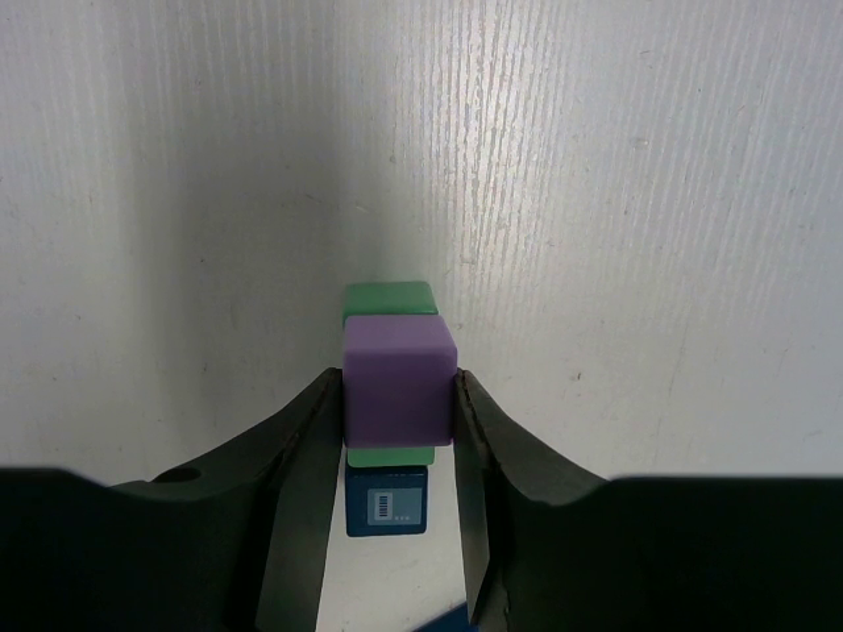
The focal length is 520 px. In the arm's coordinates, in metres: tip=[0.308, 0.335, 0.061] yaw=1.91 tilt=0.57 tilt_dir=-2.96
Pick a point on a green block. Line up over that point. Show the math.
Green block: pixel (408, 296)
Where the gripper would land: (400, 381)
Error right in the picture: about 0.004 m
Error up in the picture: about 0.018 m
Picture right, in the arm's axes = (cos(yaw), sin(yaw)) = (cos(1.91), sin(1.91)) = (-0.333, 0.943)
Picture up, in the arm's axes = (-sin(yaw), cos(yaw)) = (-0.943, -0.333)
Move = error right * picture right + error up * picture up = 0.004 * (-0.333, 0.943) + 0.018 * (-0.943, -0.333) = (-0.018, -0.002) m
Goal = tip + move = (0.308, 0.335) + (-0.018, -0.002) = (0.290, 0.333) m
Length of the move = sqrt((-0.018)^2 + (-0.002)^2) = 0.018 m
Lined up before moving (within 0.02 m)? 0.018 < 0.02, so yes
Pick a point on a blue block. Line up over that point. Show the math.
Blue block: pixel (385, 497)
Where the gripper would land: (400, 381)
Error right in the picture: about -0.005 m
Error up in the picture: about -0.053 m
Picture right, in the arm's axes = (cos(yaw), sin(yaw)) = (cos(1.91), sin(1.91)) = (-0.333, 0.943)
Picture up, in the arm's axes = (-sin(yaw), cos(yaw)) = (-0.943, -0.333)
Move = error right * picture right + error up * picture up = -0.005 * (-0.333, 0.943) + (-0.053) * (-0.943, -0.333) = (0.052, 0.013) m
Goal = tip + move = (0.308, 0.335) + (0.052, 0.013) = (0.360, 0.348) m
Length of the move = sqrt(0.052^2 + 0.013^2) = 0.054 m
Lined up before moving (within 0.02 m)? 0.054 >= 0.02, so no
